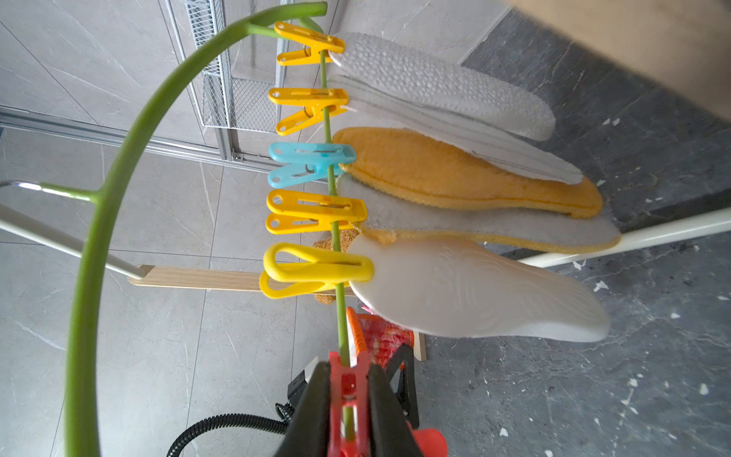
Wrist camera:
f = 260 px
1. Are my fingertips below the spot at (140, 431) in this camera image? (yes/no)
No.
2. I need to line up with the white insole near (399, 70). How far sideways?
In the left-right direction, the white insole near (399, 70) is displaced from the claw by 3.3 centimetres right.
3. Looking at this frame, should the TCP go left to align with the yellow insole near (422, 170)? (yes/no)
no
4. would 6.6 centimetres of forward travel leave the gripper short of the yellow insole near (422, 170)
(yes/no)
yes
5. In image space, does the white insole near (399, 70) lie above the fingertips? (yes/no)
Yes.
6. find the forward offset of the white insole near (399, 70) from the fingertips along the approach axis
The gripper's remaining advance to be level with the white insole near (399, 70) is 15.4 centimetres.
